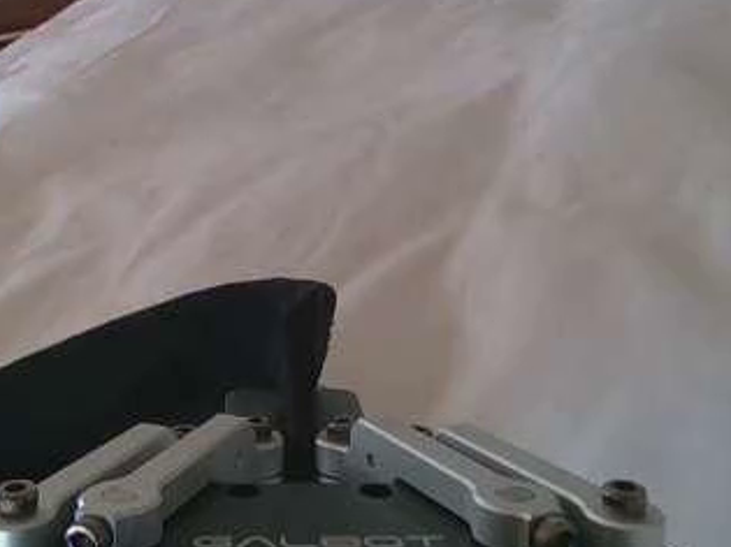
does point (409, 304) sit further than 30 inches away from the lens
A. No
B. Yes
A
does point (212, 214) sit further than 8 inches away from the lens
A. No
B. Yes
B
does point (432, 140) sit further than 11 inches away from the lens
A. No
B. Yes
B
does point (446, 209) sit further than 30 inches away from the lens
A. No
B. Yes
A
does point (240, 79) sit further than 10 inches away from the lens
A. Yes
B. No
A
